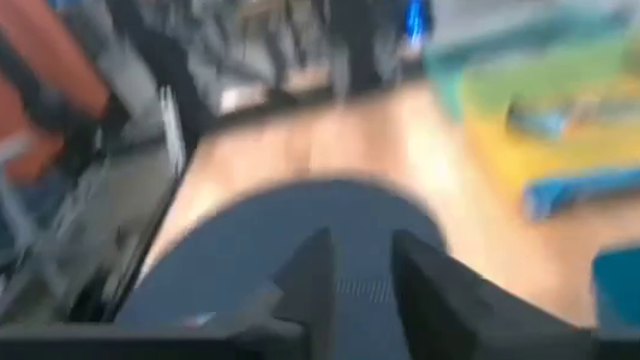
**Question:** Estimate the distance from the camera to the spot at (295, 112).
**Answer:** I'd estimate 76 centimetres.

**Question:** Checking: how far is the spot at (542, 93) from my camera right now?
**Answer:** That's 53 centimetres.

**Question:** What distance separates the spot at (542, 93) from the spot at (295, 112)?
**Answer:** My estimate is 42 centimetres.

**Question:** Is it more than 60 centimetres from the camera to the spot at (363, 244)?
**Answer:** nope

**Question:** Does the spot at (277, 108) lie beyond 200 centimetres of the camera?
**Answer:** nope

**Question:** Tell me the distance from the camera to the spot at (307, 299).
**Answer:** Maybe 6 centimetres.

**Question:** Estimate depth: the spot at (264, 94).
**Answer:** 76 centimetres from the camera.

**Question:** The spot at (516, 195) — depth?
**Answer:** I'd say 42 centimetres.

